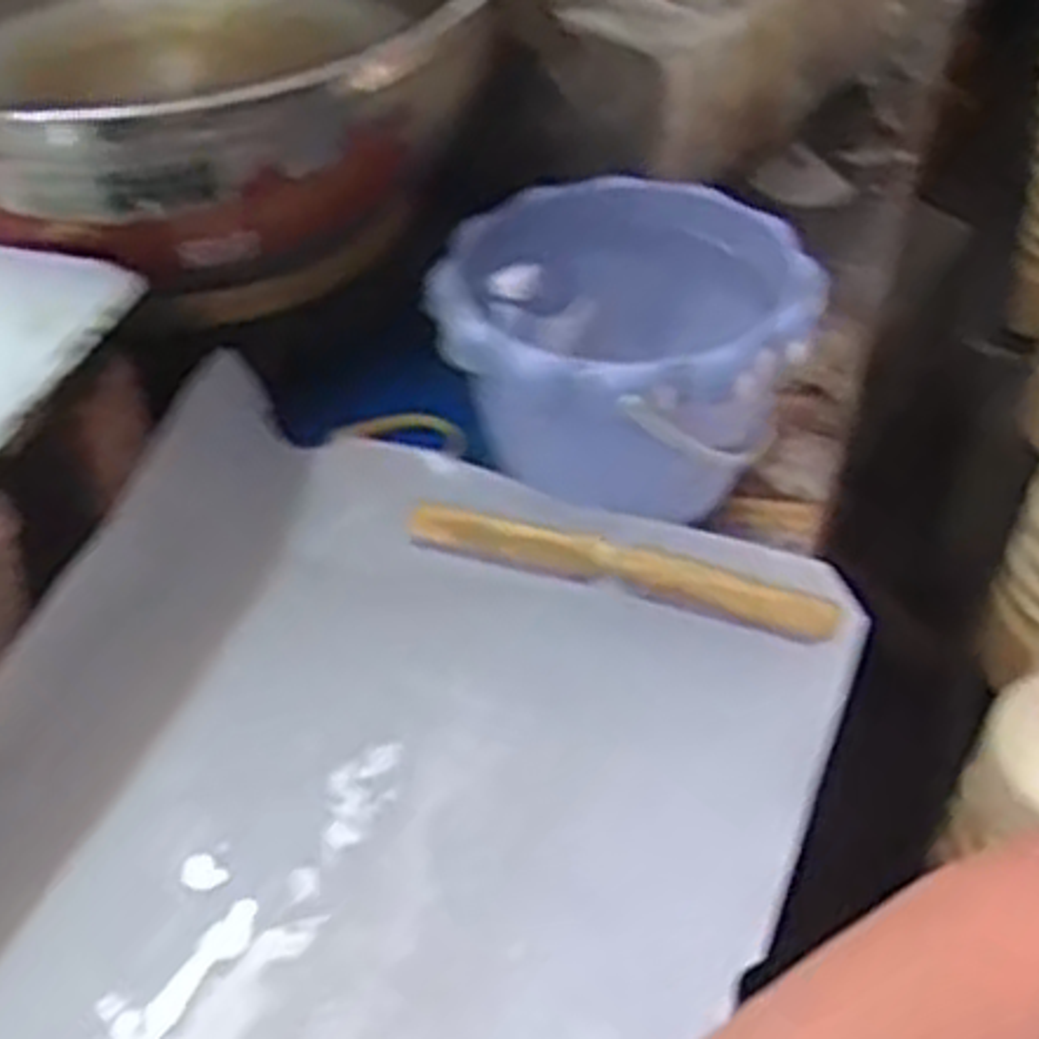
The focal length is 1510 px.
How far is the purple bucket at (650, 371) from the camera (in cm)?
67.4
